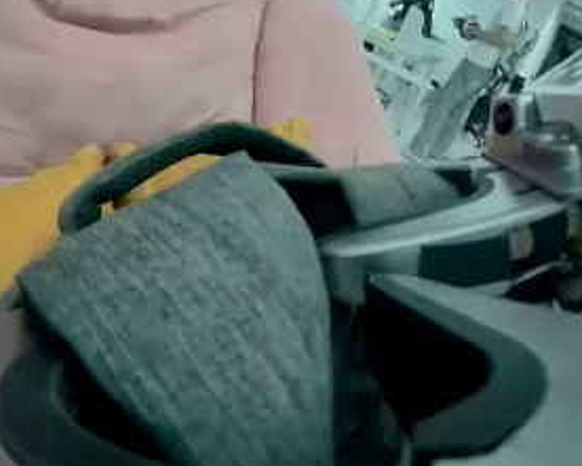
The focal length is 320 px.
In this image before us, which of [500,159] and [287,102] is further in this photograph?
[287,102]

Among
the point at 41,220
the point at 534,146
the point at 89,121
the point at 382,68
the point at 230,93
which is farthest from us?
the point at 382,68

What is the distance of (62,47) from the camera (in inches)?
7.44

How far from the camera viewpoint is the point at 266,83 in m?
0.38

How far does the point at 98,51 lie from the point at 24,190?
12.9cm

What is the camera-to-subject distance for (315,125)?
1.258 feet

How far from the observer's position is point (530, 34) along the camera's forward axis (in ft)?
5.11

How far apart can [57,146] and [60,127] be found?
0.059 ft

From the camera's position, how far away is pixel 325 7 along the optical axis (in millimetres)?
362

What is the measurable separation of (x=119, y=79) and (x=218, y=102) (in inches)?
4.80

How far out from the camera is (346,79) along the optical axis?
379mm

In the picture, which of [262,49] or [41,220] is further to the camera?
[262,49]

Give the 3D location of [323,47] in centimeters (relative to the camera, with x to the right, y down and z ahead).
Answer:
(4.5, -23.9, 36.6)

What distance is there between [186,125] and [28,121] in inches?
6.08

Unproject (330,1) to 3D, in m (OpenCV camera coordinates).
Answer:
(0.059, -0.322, 0.366)

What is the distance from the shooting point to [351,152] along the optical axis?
0.39 m

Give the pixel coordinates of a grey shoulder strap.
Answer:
[186, 321]

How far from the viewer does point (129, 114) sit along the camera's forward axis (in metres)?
0.26
